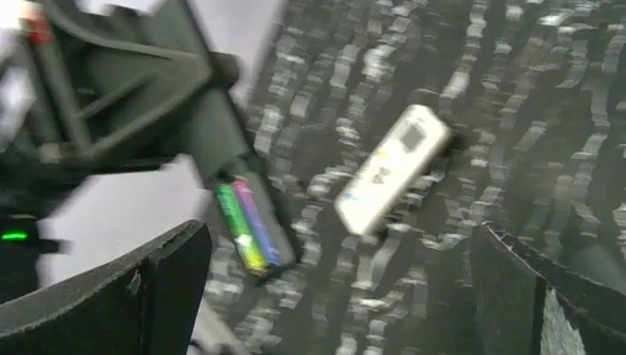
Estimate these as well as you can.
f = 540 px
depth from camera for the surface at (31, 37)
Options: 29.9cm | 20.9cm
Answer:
29.9cm
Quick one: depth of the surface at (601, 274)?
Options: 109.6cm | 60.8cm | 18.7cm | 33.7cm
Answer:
33.7cm
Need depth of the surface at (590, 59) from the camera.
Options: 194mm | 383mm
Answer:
383mm
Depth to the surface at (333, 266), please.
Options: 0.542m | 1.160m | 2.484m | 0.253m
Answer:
0.542m
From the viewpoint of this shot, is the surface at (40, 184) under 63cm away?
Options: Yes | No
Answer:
Yes
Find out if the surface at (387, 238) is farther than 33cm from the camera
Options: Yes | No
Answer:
Yes
